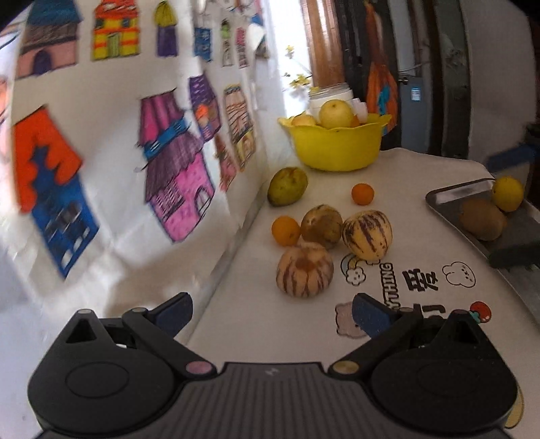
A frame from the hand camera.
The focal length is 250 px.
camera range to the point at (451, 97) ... 157.2 cm
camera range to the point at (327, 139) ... 38.6 cm
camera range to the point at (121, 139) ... 12.1 cm
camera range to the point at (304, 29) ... 41.8 cm
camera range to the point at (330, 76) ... 47.2 cm
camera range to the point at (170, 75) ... 15.0 cm
